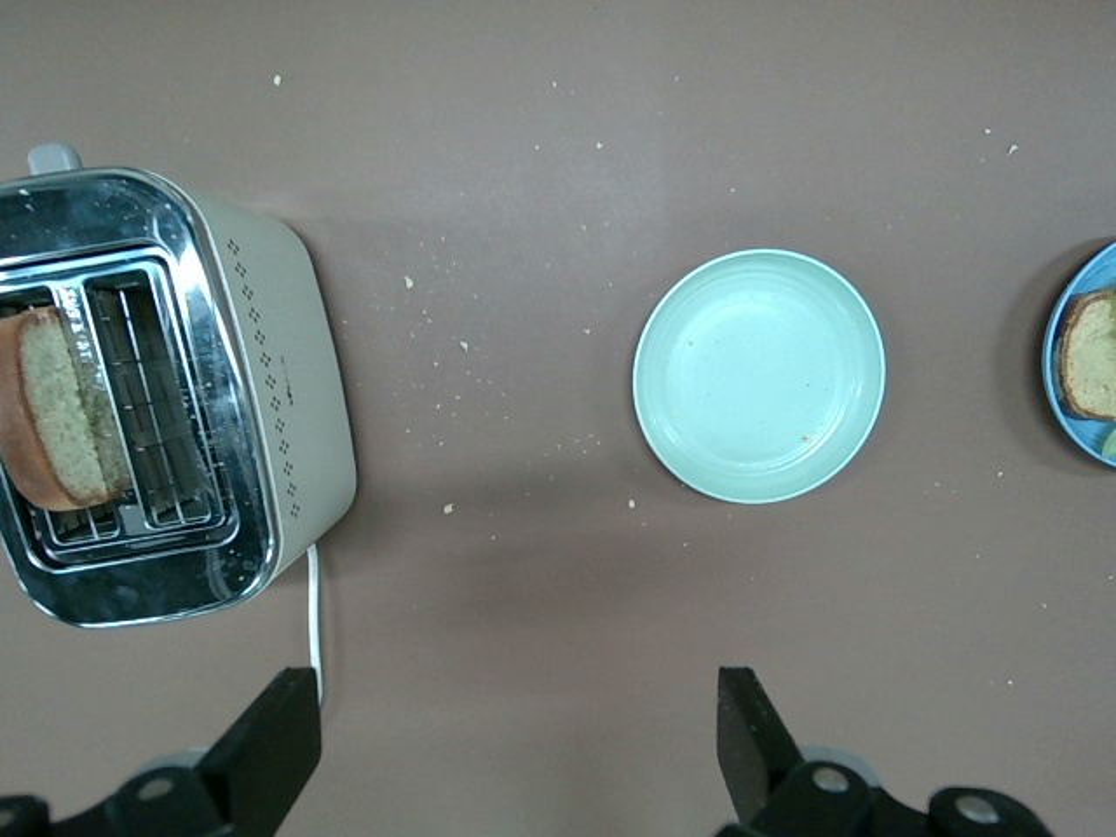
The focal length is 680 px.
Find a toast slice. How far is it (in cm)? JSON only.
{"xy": [63, 454], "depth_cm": 33.5}
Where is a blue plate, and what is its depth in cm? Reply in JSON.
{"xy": [757, 382], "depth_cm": 54.5}
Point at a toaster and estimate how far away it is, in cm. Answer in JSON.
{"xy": [183, 295], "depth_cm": 35.4}
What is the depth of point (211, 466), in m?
0.369
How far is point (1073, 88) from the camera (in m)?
0.519
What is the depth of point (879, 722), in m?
0.598
